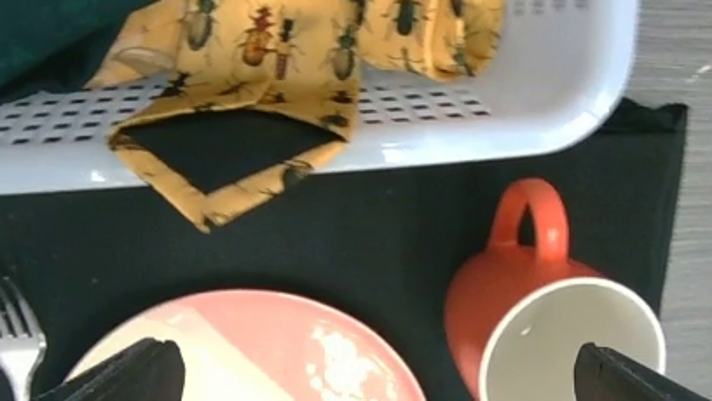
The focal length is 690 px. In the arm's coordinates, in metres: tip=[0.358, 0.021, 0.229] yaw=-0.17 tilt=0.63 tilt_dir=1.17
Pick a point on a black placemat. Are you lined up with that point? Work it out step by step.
Black placemat: at (356, 231)
Going straight down, the gripper lands at: (314, 199)
Gap right in the image ≈ 0.022 m
Gap up in the image ≈ -0.017 m
Image right, in the arm's axes = (cos(yaw), sin(yaw)) = (cos(-0.17), sin(-0.17)) = (0.986, -0.169)
Image up, in the arm's axes = (-sin(yaw), cos(yaw)) = (0.169, 0.986)
Move = gap right × image right + gap up × image up = 0.022 × (0.986, -0.169) + (-0.017) × (0.169, 0.986) = (0.019, -0.020) m
Goal = tip + move = (0.358, 0.021) + (0.019, -0.020) = (0.377, 0.001) m
Length of the move = √(0.019² + (-0.020)²) = 0.028 m
Lined up (within 0.02 m)? 0.028 ≥ 0.02, so no
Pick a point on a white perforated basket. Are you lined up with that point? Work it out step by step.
White perforated basket: at (566, 74)
Going straight down, the gripper lands at: (314, 199)
Gap right in the image ≈ 0.093 m
Gap up in the image ≈ 0.061 m
Image right, in the arm's axes = (cos(yaw), sin(yaw)) = (cos(-0.17), sin(-0.17)) = (0.986, -0.169)
Image up, in the arm's axes = (-sin(yaw), cos(yaw)) = (0.169, 0.986)
Move = gap right × image right + gap up × image up = 0.093 × (0.986, -0.169) + 0.061 × (0.169, 0.986) = (0.102, 0.044) m
Goal = tip + move = (0.358, 0.021) + (0.102, 0.044) = (0.460, 0.065) m
Length of the move = √(0.102² + 0.044²) = 0.111 m
Lined up (within 0.02 m)? 0.111 ≥ 0.02, so no
